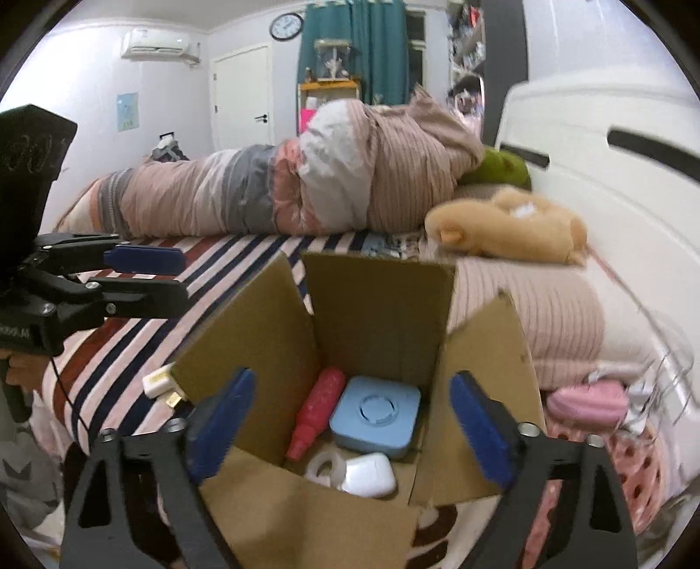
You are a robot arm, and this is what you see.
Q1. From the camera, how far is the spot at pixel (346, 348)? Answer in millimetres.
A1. 275 mm

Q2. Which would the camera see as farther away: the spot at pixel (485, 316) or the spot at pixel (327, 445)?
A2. the spot at pixel (327, 445)

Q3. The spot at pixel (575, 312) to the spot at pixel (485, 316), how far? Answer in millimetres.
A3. 194 mm

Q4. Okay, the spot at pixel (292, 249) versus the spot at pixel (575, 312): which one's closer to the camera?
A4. the spot at pixel (575, 312)

